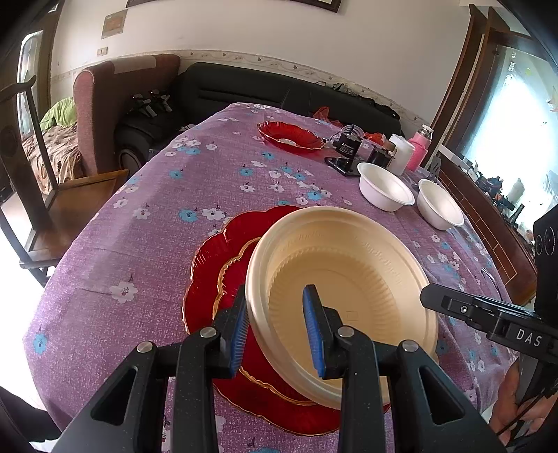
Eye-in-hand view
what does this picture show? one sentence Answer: A black gripper reaching toward a big cream bowl lying on its side on red plates, on a table with a flowery purple cover.
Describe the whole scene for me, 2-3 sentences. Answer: A table with a purple floral cover holds a large cream bowl tipped on its side on red scalloped plates, with black gripper fingers in front of it. Further back on the table are two smaller white bowls, another red dish and a cluster of small items including a pink bottle. Behind the table are a dark sofa and a wooden chair, with a bright window on the right.
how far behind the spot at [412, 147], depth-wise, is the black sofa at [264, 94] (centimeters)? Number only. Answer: 81.6
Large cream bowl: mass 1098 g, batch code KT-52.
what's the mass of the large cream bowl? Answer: The large cream bowl's mass is 1098 g.
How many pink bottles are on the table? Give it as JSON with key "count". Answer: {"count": 1}
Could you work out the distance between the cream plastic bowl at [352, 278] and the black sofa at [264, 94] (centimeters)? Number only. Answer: 157.2
